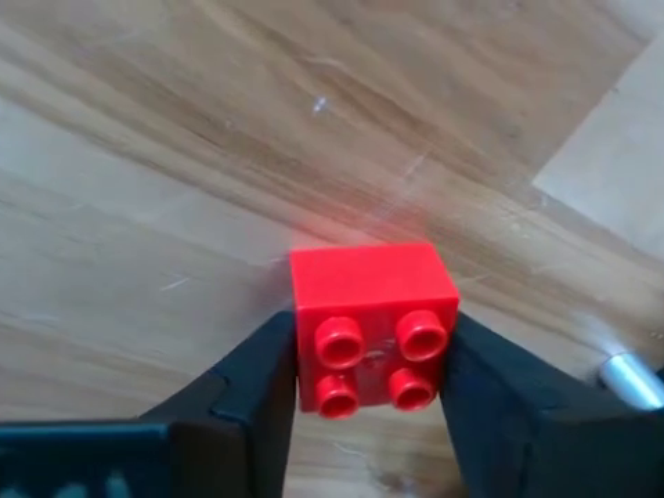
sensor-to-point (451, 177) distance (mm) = 96
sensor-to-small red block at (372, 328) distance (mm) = 88
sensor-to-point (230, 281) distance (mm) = 101
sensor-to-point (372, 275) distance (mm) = 93
